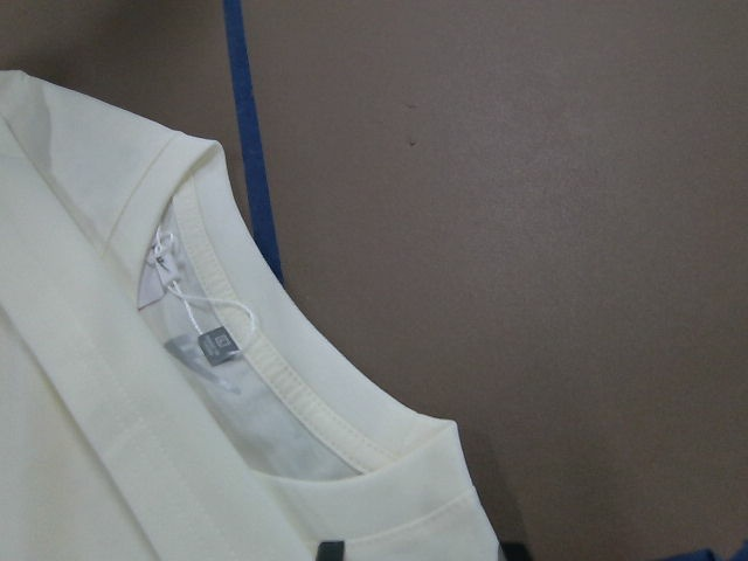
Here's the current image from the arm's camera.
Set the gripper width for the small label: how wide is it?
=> 1.3cm.
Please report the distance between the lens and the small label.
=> 22.5cm.
